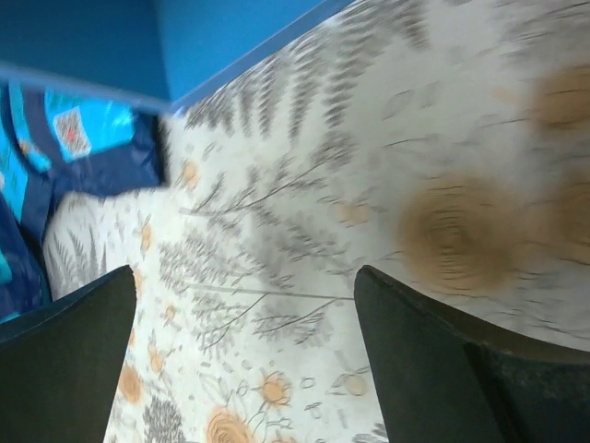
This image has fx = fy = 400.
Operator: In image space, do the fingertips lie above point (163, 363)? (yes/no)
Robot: Yes.
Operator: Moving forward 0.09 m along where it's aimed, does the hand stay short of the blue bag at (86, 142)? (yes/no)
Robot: Yes.
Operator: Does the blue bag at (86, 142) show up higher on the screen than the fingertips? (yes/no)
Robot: Yes.
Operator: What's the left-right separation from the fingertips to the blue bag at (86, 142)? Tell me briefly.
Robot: It comes to 0.106 m to the left.
